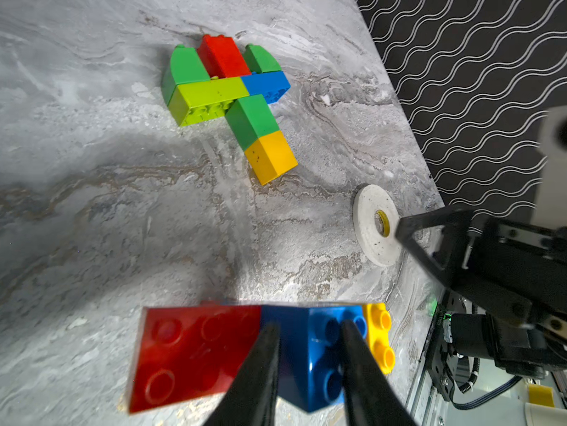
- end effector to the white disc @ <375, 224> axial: 25.4 cm
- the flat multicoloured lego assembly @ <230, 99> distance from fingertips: 20.2 cm
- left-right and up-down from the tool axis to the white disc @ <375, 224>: right: 10.2 cm, down: 10.9 cm
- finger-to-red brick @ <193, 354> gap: 4.8 cm
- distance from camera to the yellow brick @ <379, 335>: 12.2 cm
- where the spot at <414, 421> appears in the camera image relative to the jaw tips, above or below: below
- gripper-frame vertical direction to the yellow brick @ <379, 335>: down
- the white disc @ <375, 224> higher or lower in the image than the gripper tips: higher
